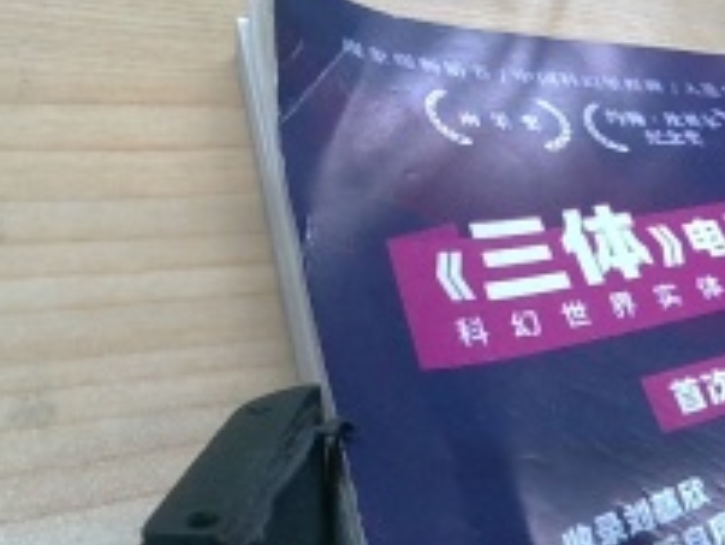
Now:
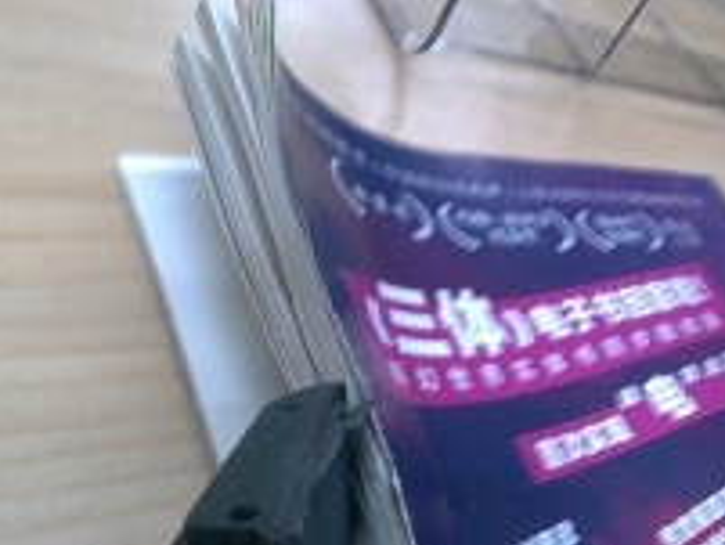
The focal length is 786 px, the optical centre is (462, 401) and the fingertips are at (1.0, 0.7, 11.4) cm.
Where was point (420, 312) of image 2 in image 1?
[531, 243]
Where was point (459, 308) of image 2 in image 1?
[589, 229]
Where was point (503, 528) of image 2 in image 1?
[604, 489]
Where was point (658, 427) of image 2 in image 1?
out of view
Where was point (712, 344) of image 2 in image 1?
out of view
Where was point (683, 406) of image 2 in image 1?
out of view
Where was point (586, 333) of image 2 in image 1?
out of view
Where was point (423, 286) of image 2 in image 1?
[541, 211]
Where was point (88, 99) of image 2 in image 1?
[226, 4]
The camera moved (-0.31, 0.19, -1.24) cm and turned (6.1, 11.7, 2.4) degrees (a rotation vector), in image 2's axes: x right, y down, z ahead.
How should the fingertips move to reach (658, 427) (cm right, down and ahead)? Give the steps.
Same point in image 1: out of view, so can't triangulate
Depth ≈ 16.4 cm
Right of the camera = (x - centre x) * depth / focal length = (658 - 462) * 16.4 / 786 = 4.1 cm
Down from the camera = (y - centre y) * depth / focal length = (427 - 401) * 16.4 / 786 = 0.5 cm
Offset = (right, down, depth) - fingertips = (4.1, 0.5, 16.4) - (1.0, 0.7, 11.4) = (3.1, -0.2, 5.0) cm
Between the fingers? no
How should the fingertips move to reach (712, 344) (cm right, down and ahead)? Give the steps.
Same point in image 1: out of view, so can't triangulate
Depth ≈ 19.3 cm
Right of the camera = (x - centre x) * depth / focal length = (712 - 462) * 19.3 / 786 = 6.1 cm
Down from the camera = (y - centre y) * depth / focal length = (344 - 401) * 19.3 / 786 = -1.4 cm
Offset = (right, down, depth) - fingertips = (6.1, -1.4, 19.3) - (1.0, 0.7, 11.4) = (5.1, -2.1, 7.9) cm
Between the fingers? no
